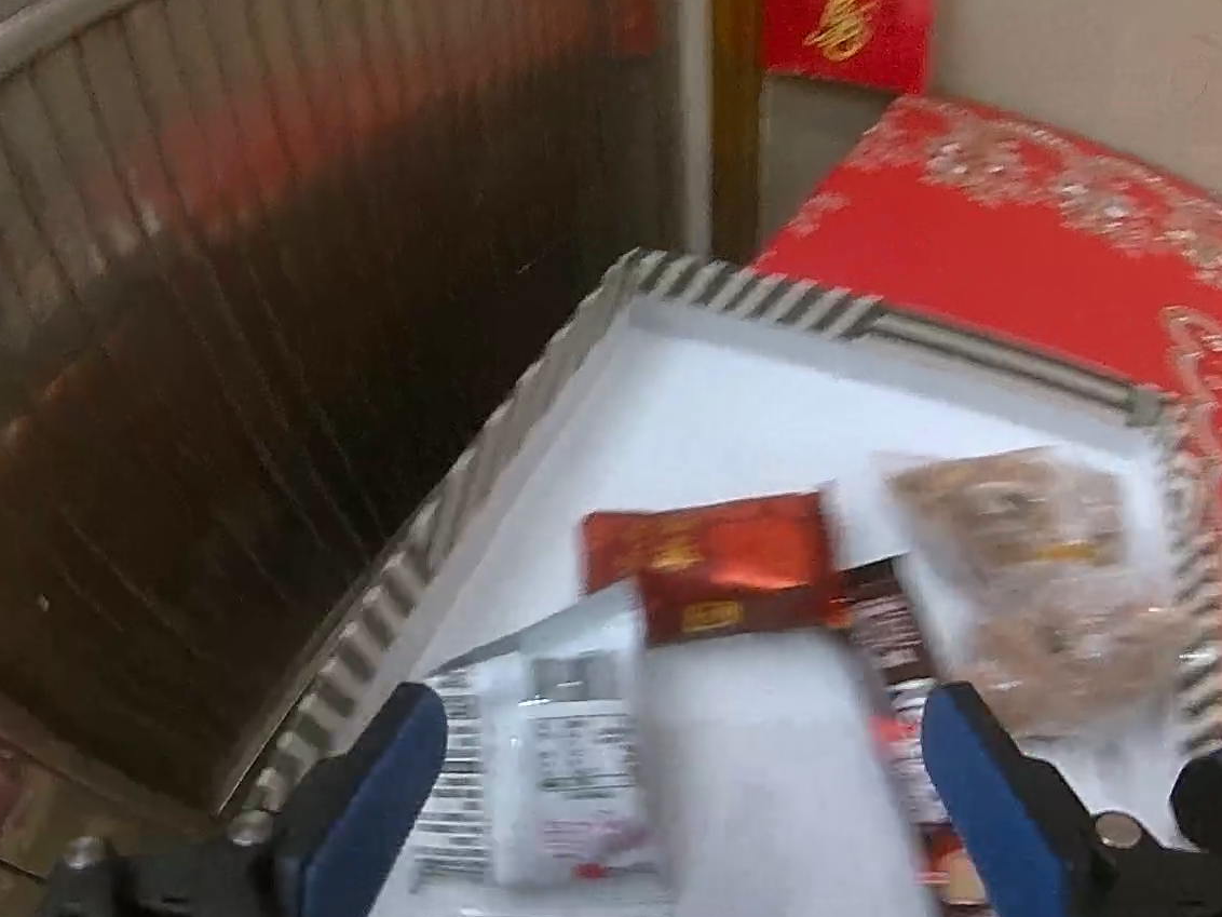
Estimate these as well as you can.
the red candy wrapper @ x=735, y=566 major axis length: 2.7 inches
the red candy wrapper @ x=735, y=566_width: 1.4 inches
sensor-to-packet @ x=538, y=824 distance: 5.3 inches
